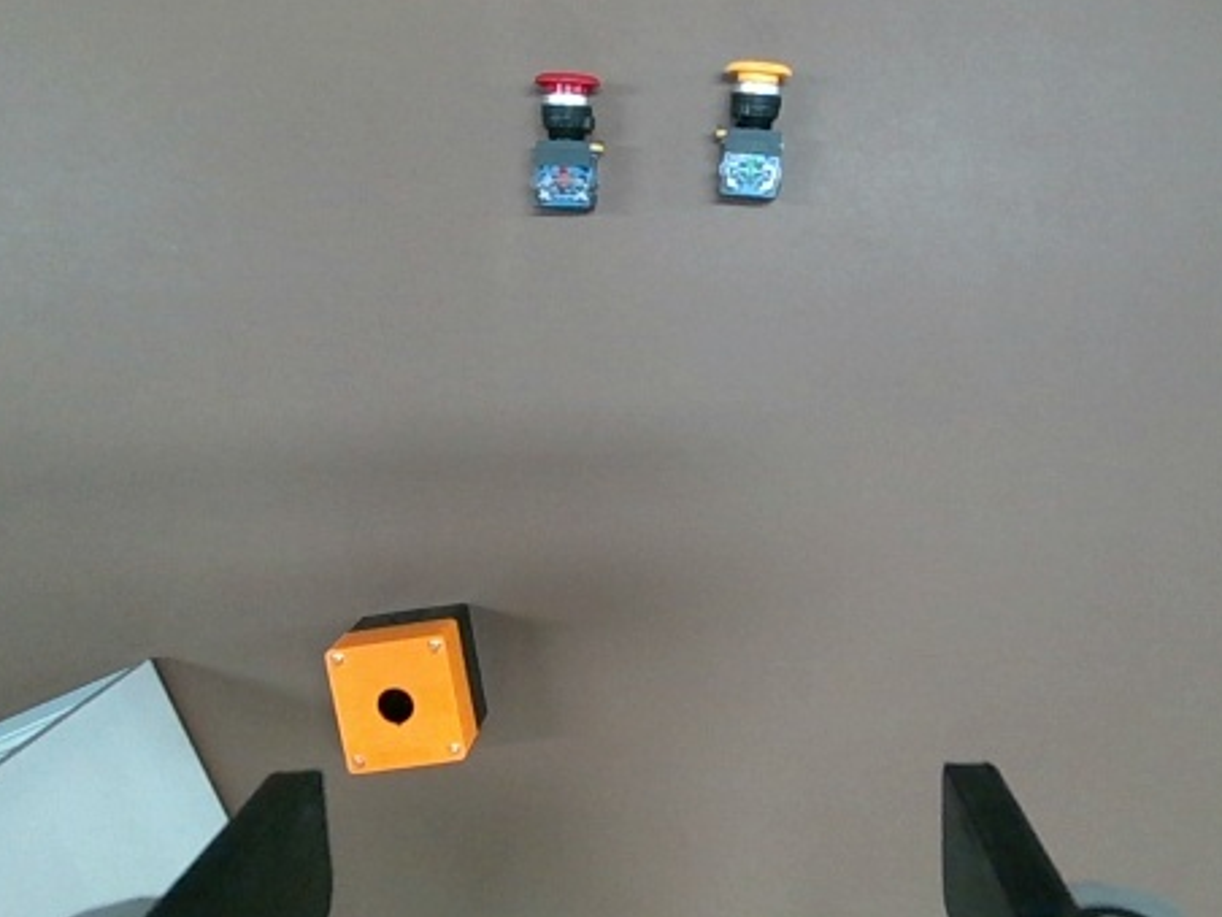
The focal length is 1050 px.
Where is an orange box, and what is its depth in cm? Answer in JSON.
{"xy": [406, 672], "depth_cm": 61.0}
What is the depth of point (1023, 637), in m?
0.666
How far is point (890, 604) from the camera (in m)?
0.665
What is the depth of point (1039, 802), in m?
0.680
